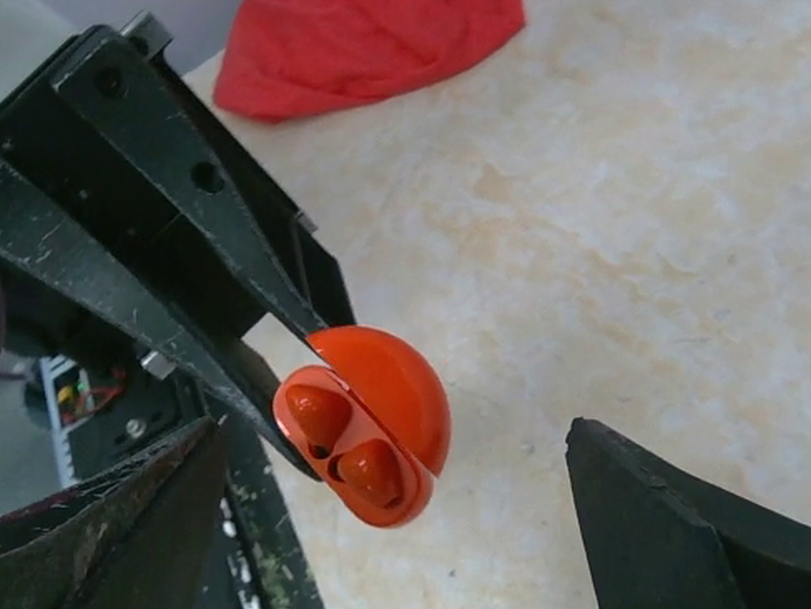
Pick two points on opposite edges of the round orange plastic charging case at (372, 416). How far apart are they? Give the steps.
True span ≈ 3.9 cm
Opposite edges: (314, 470), (429, 366)
Span in pixels = √((429 − 314)² + (470 − 366)²) = 155 px
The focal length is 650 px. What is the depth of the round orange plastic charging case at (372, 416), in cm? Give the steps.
Depth = focal length × true span ÷ span in pixels = 650 × 3.9 ÷ 155 = 16.4 cm
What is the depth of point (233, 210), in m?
0.176
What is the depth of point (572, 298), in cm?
43.7
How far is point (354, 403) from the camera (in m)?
0.154
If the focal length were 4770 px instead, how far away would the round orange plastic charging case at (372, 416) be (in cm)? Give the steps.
Depth = focal length × true span ÷ span in pixels = 4770 × 3.9 ÷ 155 = 120.0 cm
